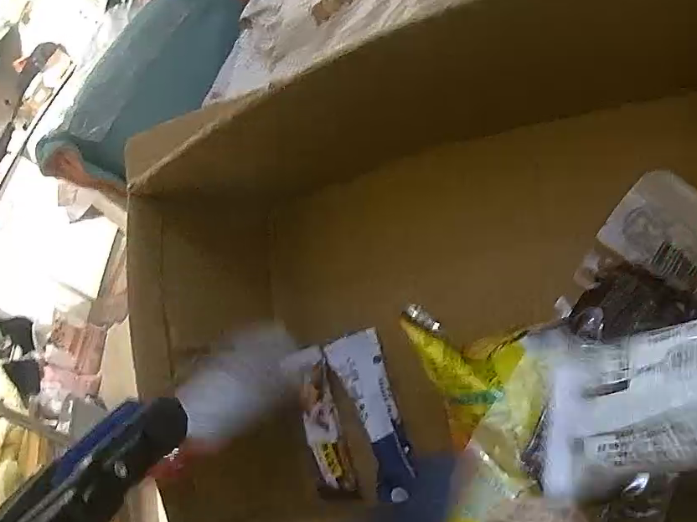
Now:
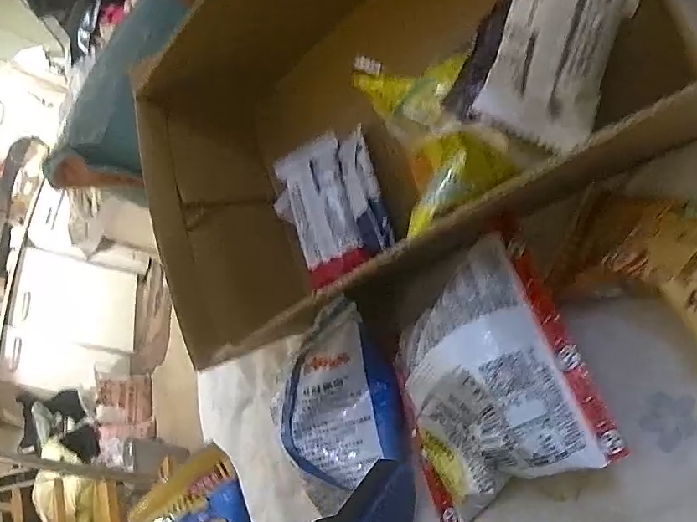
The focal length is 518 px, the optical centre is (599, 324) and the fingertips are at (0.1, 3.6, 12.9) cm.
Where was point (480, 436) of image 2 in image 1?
out of view
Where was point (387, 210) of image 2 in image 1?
[409, 441]
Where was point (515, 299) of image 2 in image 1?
out of view
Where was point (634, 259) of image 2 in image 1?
out of view
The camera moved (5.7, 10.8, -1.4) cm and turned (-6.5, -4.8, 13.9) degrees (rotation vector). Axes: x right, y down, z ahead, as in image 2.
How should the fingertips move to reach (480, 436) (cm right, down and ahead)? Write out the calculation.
Match in image 1: out of view, so can't triangulate
Depth ~ 17.1 cm
Right of the camera ~ -4.1 cm
Down from the camera ~ 3.8 cm
Offset = (right, down, depth) - fingertips = (-4.1, 3.8, 17.1) - (0.1, 3.6, 12.9) = (-4.2, 0.2, 4.2) cm
Would the fingertips close on that exact spot? no
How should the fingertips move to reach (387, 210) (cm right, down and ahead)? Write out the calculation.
Match in image 1: (409, 441)
Lens distortion: too large to triangulate
Depth ~ 26.3 cm
Right of the camera ~ -11.7 cm
Down from the camera ~ -6.3 cm
Offset = (right, down, depth) - fingertips = (-11.7, -6.3, 26.3) - (0.1, 3.6, 12.9) = (-11.8, -9.9, 13.4) cm
Would the fingertips close on that exact spot? no
